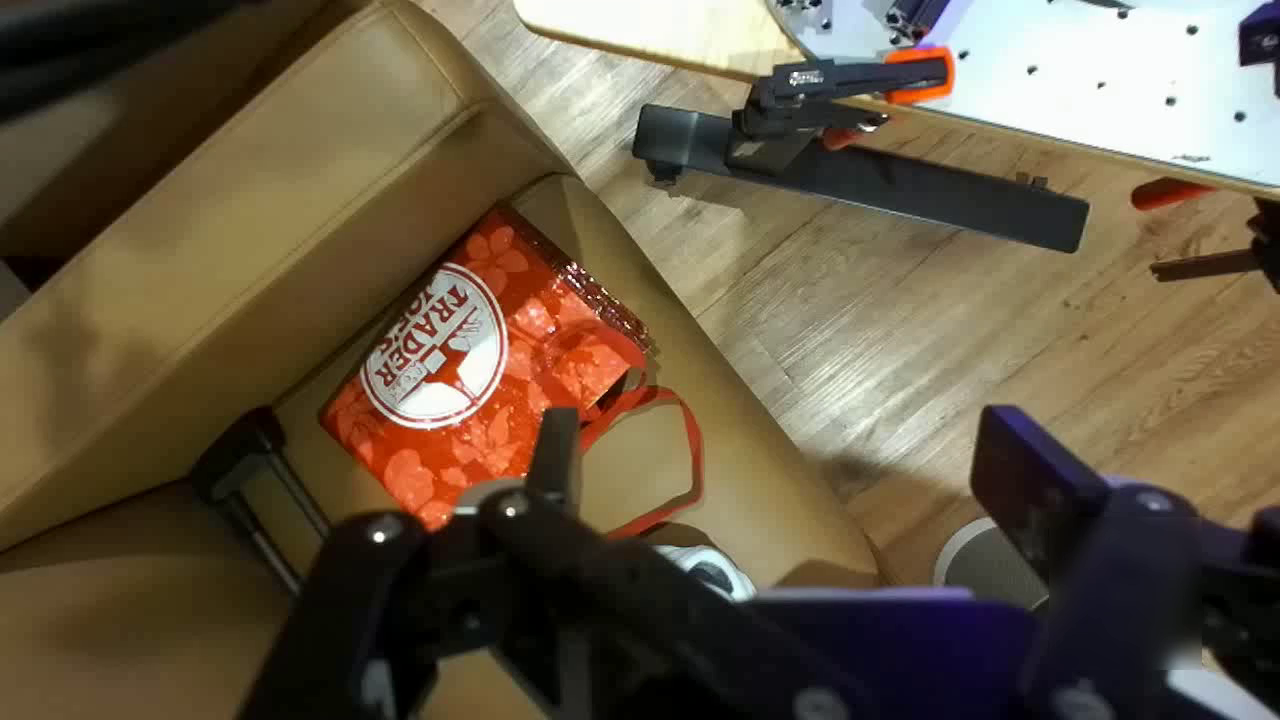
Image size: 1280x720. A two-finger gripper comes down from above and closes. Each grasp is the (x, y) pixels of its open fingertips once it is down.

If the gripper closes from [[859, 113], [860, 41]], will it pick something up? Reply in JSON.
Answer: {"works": true}

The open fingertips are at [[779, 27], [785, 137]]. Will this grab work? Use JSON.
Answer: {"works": false, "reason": "off_balance"}

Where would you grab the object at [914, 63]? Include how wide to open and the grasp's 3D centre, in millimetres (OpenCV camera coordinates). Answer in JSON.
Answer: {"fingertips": [[856, 121], [858, 33]], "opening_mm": 62, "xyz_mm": [153, -205, 528]}

